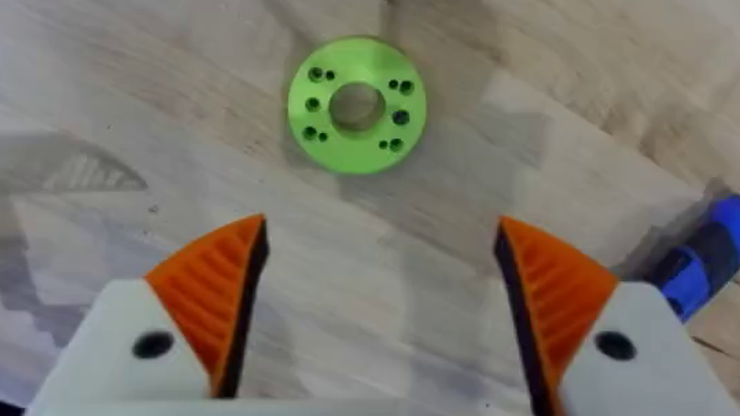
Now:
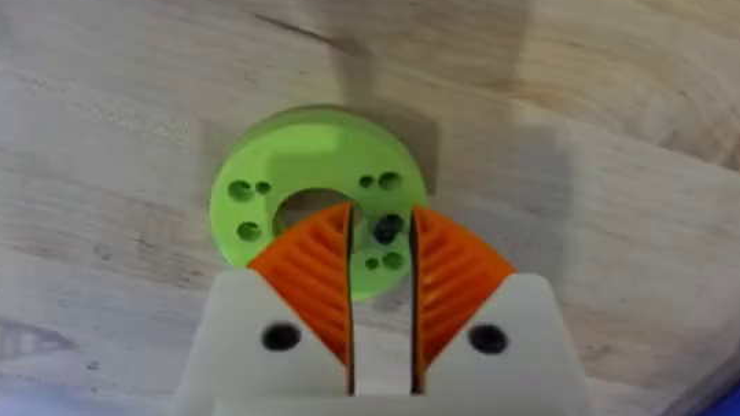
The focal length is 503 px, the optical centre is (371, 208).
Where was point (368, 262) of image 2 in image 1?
[381, 142]
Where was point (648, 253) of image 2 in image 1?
[553, 184]
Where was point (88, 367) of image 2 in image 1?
[149, 209]
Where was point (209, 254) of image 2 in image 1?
[272, 129]
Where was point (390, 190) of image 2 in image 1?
[406, 95]
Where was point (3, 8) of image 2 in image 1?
out of view
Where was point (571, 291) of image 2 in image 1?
[502, 205]
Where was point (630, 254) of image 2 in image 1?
[542, 183]
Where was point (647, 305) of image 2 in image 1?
[549, 226]
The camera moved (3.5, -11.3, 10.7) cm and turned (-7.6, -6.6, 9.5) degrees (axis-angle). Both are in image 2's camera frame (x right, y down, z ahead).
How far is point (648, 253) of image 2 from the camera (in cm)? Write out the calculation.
Same point in image 1: (553, 184)
Lens distortion: small
With the camera's turn undone = (553, 184) rotated by (7.6, 6.6, -9.5) degrees = (613, 76)
Disparity in y = 76 − 253 = -177 px
Pixels from centre = 76 − 208 = -132 px
Depth = (focal length × move down − pixels from centre × move ahead) / disparity = (503 × (-11.3) − (-132) × 10.7) / (-177) = (-5683.9 − (-1412.4)) / (-177) = -4271.5 / (-177) = 24.1 cm
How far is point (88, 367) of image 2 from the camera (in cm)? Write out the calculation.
Same point in image 1: (149, 209)
Lens distortion: small
With the camera's turn undone = (149, 209) rotated by (7.6, 6.6, -9.5) degrees = (212, 174)
Disparity in y = 174 − 367 = -193 px
Pixels from centre = 174 − 208 = -34 px
Depth = (focal length × move down − pixels from centre × move ahead) / disparity = (503 × (-11.3) − (-34) × 10.7) / (-193) = (-5683.9 − (-363.8)) / (-193) = -5320.1 / (-193) = 27.6 cm
